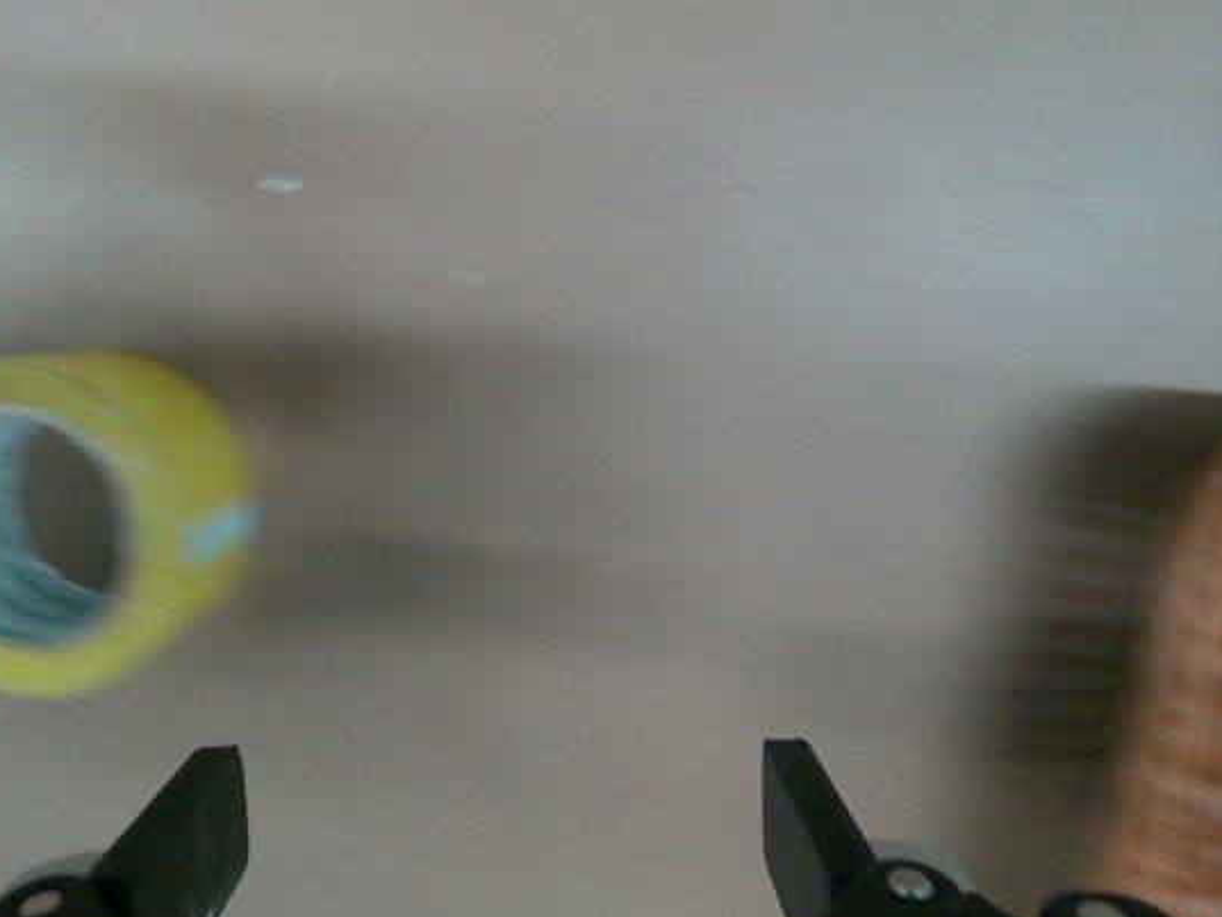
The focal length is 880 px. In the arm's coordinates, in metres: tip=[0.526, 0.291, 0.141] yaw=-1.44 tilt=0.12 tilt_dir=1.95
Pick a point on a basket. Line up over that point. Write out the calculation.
Basket: pixel (1207, 686)
Where the gripper would land: (572, 561)
Offset right in the picture: about 0.166 m
Offset up in the picture: about -0.013 m
Picture right, in the arm's axes = (cos(yaw), sin(yaw)) = (cos(-1.44), sin(-1.44)) = (0.130, -0.991)
Picture up, in the arm's axes = (-sin(yaw), cos(yaw)) = (0.991, 0.130)
Move = offset right * picture right + offset up * picture up = 0.166 * (0.130, -0.991) + (-0.013) * (0.991, 0.130) = (0.009, -0.166) m
New position = tip + move = (0.526, 0.291) + (0.009, -0.166) = (0.535, 0.125) m
Distance to move = sqrt(0.009^2 + (-0.166)^2) = 0.166 m
Lined up already (within 0.02 m)? 0.166 >= 0.02, so no
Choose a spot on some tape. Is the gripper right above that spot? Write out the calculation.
Tape: pixel (46, 529)
Where the gripper would land: (572, 561)
Offset right in the picture: about -0.180 m
Offset up in the picture: about 0.012 m
Picture right, in the arm's axes = (cos(yaw), sin(yaw)) = (cos(-1.44), sin(-1.44)) = (0.130, -0.991)
Picture up, in the arm's axes = (-sin(yaw), cos(yaw)) = (0.991, 0.130)
Move = offset right * picture right + offset up * picture up = -0.180 * (0.130, -0.991) + 0.012 * (0.991, 0.130) = (-0.012, 0.180) m
New position = tip + move = (0.526, 0.291) + (-0.012, 0.180) = (0.514, 0.471) m
Distance to move = sqrt((-0.012)^2 + 0.180^2) = 0.180 m
Lined up (within 0.02 m)? 0.180 >= 0.02, so no
